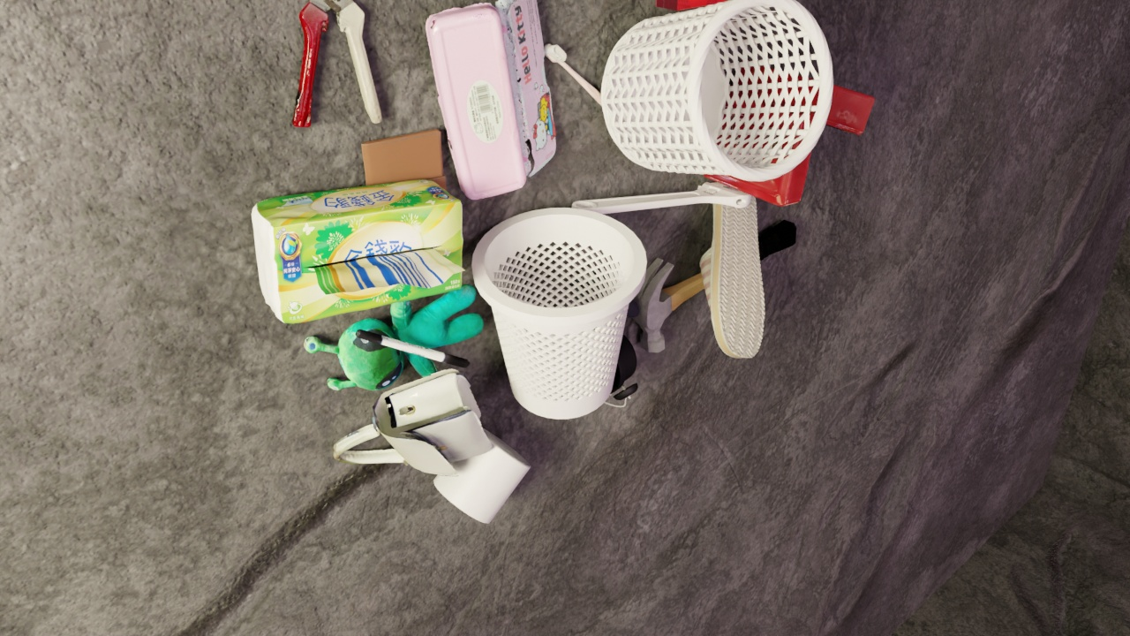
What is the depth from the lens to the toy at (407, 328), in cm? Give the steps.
Edge pixels: (303, 346), (475, 294)
True size parallel to the image plane ~ 20.1 cm
Size in the image = sqrt((475 - 303)**2 + (346 - 294)**2) = 180 px
Focal length ~ 810 px
Distance from the camera = focal length * true size / size in the image = 810 * 20.1 / 180 = 90.5 cm
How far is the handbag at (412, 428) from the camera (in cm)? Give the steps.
Edge pixels: (332, 456), (476, 401)
True size parallel to the image plane ~ 17.9 cm
Size in the image = sqrt((476 - 332)**2 + (456 - 401)**2) = 154 px
Distance from the camera = focal length * true size / size in the image = 810 * 17.9 / 154 = 94.1 cm
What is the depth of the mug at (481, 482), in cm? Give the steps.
Edge pixels: (505, 443), (456, 507)
True size parallel to the image plane ~ 10.5 cm
Size in the image = sqrt((505 - 456)**2 + (507 - 443)**2) = 81 px
Distance from the camera = focal length * true size / size in the image = 810 * 10.5 / 81 = 105.0 cm
